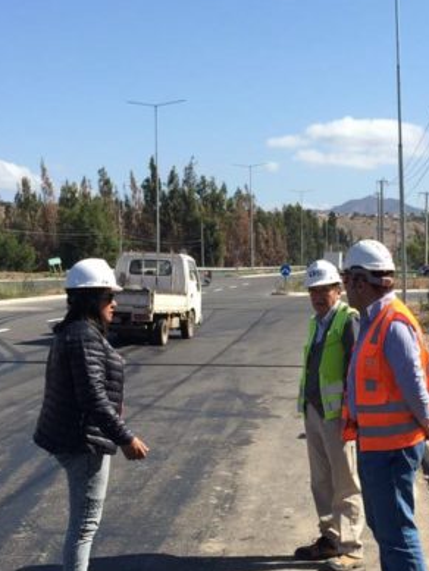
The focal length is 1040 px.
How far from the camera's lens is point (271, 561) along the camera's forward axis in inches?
251

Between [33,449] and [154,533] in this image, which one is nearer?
[154,533]

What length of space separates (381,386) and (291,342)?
18.4m

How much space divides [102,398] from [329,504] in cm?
201

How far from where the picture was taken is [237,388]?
15.3 m

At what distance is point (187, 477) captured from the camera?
354 inches

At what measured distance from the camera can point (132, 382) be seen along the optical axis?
15.7 meters

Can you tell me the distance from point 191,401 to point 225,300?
32881mm

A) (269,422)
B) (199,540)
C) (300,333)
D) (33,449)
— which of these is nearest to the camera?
(199,540)

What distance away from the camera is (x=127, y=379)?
1642 cm

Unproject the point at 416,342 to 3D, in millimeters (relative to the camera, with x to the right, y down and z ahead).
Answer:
(982, 280, 4973)

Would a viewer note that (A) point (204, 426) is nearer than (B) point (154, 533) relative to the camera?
No

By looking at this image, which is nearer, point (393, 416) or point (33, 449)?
point (393, 416)

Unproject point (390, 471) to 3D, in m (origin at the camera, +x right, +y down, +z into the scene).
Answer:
(0.83, 0.88, 4.82)

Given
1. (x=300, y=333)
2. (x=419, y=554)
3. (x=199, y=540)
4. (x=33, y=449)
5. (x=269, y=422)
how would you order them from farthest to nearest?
(x=300, y=333), (x=269, y=422), (x=33, y=449), (x=199, y=540), (x=419, y=554)

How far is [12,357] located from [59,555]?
13.0 metres

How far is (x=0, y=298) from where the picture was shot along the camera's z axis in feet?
148

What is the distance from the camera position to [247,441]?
35.7 feet

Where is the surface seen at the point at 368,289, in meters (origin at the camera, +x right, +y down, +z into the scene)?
(0.76, 0.02, 5.08)

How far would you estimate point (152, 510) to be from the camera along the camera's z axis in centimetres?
779

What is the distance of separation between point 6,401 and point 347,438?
8.70 metres

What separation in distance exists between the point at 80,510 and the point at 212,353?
15.7m

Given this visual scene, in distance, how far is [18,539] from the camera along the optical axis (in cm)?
696
